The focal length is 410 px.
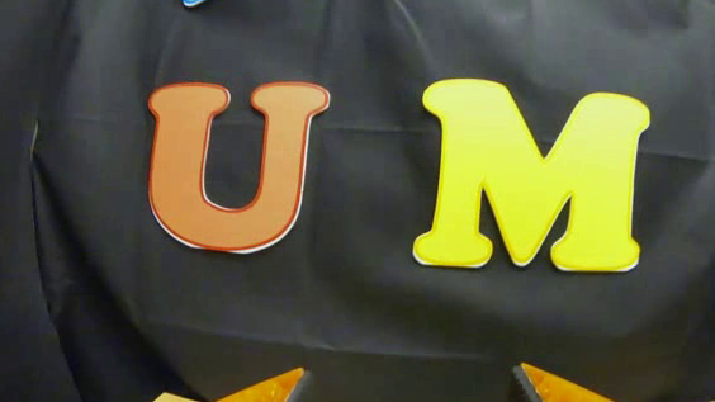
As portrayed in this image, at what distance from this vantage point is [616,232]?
50.1 cm

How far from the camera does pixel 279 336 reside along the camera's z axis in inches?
22.71

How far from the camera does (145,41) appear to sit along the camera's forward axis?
60.8 cm

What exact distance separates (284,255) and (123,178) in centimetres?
32.2

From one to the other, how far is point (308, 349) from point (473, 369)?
0.250m

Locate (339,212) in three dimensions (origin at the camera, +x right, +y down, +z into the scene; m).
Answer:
(-0.026, 0.018, 0.567)

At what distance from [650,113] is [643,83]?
0.193 ft

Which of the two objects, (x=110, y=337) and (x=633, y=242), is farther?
(x=110, y=337)

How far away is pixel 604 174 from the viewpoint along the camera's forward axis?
505 millimetres

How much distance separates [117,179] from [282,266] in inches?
13.21

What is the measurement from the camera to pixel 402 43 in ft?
1.818

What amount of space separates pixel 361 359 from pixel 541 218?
351 mm

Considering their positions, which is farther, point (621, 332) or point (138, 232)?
point (138, 232)

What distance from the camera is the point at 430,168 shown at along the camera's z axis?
1.793ft

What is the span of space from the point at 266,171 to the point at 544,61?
17.66 inches

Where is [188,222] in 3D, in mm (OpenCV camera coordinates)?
(-266, 36, 596)

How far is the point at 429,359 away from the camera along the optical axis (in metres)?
0.546

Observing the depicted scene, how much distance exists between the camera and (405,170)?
1.817 ft

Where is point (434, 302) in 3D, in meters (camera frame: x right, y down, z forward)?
(0.104, 0.161, 0.541)

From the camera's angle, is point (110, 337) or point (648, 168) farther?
point (110, 337)

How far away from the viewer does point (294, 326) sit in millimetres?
574
